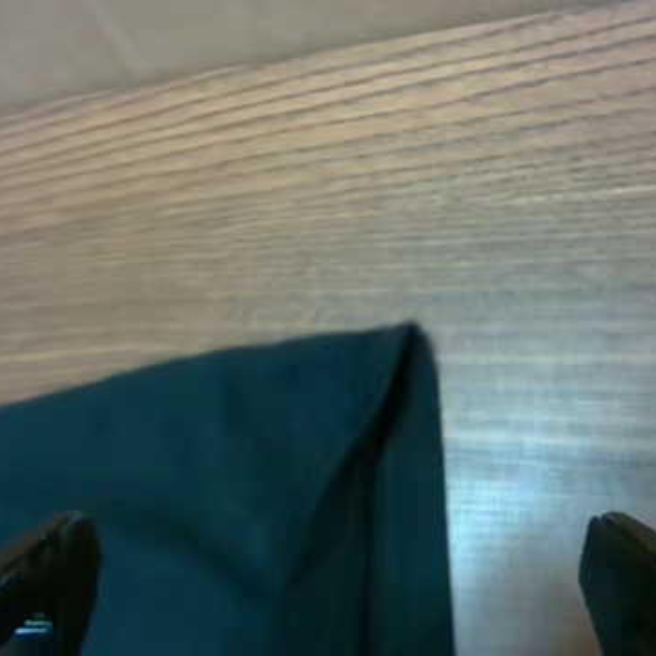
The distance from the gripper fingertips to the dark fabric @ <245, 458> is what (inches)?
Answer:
About 4.0in from the dark fabric @ <245, 458>.
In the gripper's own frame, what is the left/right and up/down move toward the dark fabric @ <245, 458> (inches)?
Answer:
It's 1.2in to the left and 1.9in down in the gripper's frame.
